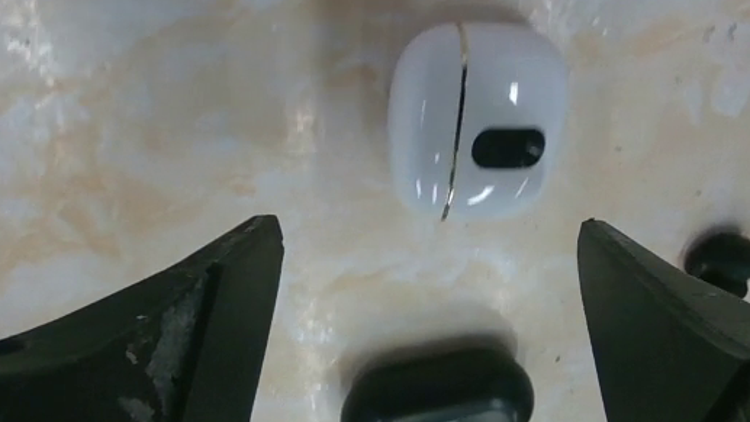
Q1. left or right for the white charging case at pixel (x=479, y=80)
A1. Should be right.

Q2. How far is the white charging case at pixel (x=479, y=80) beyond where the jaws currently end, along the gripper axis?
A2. The white charging case at pixel (x=479, y=80): 25 mm.

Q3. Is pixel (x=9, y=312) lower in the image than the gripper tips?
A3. Yes.

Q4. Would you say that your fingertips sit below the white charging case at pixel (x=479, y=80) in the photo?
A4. Yes.

